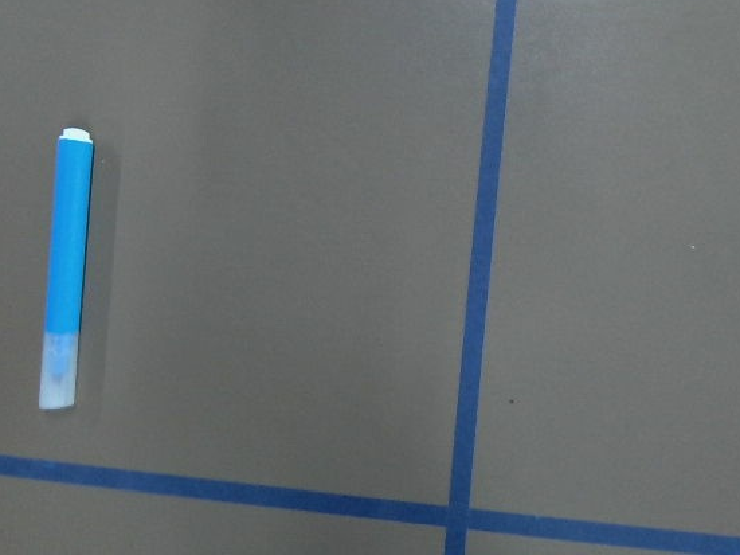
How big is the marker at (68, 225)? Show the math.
Physical span ≈ 13.5 cm
Edge pixels: (56, 407), (76, 128)
Span in pixels = sqrt((76 - 56)^2 + (407 - 128)^2) = 280 px
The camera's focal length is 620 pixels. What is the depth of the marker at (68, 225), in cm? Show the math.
Depth = focal length * physical span / span in pixels = 620 * 13.5 / 280 = 29.9 cm
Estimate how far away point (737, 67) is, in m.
0.301
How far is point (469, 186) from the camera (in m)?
0.304
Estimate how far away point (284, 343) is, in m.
0.303
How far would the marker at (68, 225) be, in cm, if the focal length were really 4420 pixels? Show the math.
Depth = focal length * physical span / span in pixels = 4420 * 13.5 / 280 = 213.1 cm
